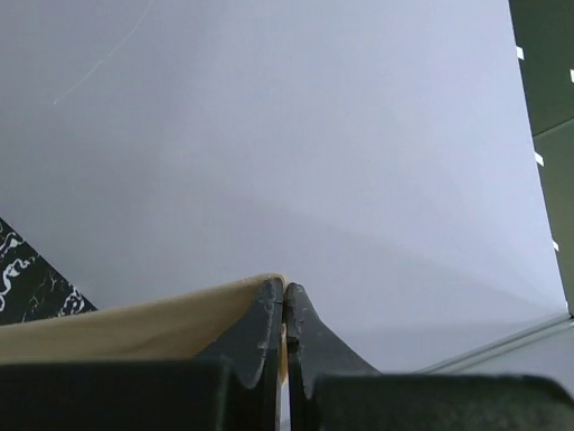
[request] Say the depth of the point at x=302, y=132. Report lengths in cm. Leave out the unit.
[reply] 73.3
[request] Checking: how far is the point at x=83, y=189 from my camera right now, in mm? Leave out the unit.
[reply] 771
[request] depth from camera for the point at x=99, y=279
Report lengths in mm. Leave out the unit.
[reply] 880
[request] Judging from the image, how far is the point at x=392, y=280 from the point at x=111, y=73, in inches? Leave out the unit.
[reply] 25.7
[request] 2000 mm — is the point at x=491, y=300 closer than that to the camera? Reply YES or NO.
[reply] YES
